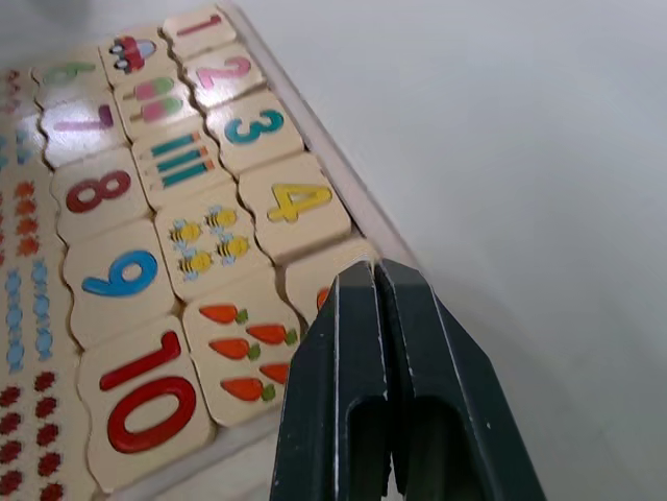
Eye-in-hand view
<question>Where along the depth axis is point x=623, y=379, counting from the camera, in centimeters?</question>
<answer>9.8 cm.</answer>
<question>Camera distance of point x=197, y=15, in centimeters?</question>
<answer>19.2 cm.</answer>
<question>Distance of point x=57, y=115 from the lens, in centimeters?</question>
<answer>Somewhere near 15.9 cm.</answer>
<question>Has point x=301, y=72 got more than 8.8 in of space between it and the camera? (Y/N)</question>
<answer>N</answer>
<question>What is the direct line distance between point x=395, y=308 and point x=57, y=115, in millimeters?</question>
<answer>160 mm or so.</answer>
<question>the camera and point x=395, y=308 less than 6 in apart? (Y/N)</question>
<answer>Y</answer>
